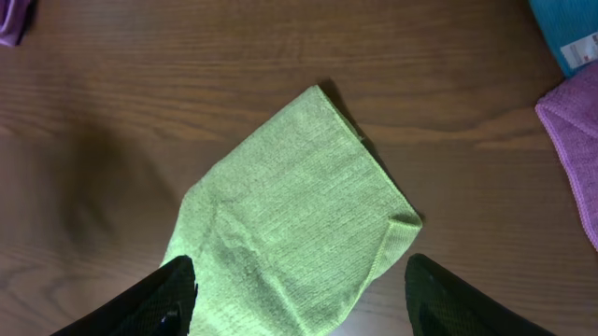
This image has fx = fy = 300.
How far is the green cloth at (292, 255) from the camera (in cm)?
31.4
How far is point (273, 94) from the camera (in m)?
0.324
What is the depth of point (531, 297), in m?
0.260
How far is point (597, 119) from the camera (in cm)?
23.7
